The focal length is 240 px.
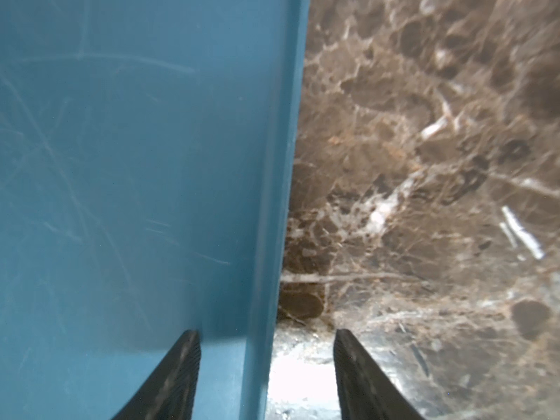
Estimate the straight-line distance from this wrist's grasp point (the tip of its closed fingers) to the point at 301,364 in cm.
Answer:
2.3

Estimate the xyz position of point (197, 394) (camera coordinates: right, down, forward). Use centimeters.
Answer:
(-3.7, 7.6, 10.1)

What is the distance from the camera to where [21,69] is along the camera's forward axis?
0.09 metres

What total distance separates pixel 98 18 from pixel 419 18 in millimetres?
121

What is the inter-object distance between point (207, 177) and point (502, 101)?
0.12 metres

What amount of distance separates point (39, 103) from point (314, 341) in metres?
0.14

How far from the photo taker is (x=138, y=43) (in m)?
0.09

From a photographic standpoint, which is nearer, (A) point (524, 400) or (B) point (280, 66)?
(B) point (280, 66)

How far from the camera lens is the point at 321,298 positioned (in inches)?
4.06

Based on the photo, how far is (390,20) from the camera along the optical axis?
9.2 centimetres

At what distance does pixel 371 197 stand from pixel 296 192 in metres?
0.03

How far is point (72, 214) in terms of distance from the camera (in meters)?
0.09

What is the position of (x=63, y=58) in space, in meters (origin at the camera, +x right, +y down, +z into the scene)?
(-0.083, -0.055, 0.085)

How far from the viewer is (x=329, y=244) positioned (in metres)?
0.10

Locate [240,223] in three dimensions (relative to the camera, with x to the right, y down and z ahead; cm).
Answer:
(-1.6, 0.5, 9.4)

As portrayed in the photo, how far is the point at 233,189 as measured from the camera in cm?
9.3

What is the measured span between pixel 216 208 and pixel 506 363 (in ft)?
0.46

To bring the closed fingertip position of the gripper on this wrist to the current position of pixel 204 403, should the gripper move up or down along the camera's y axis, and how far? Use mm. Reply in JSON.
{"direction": "down", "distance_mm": 30}

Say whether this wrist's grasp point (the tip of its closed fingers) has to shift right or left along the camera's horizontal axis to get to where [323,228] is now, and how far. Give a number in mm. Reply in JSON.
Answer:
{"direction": "right", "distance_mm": 24}

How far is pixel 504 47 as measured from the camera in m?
0.10

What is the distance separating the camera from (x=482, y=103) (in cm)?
9.8

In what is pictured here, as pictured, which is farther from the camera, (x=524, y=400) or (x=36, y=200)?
(x=524, y=400)

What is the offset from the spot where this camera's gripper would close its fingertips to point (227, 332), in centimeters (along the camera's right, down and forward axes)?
(-1.7, -0.1, 0.4)
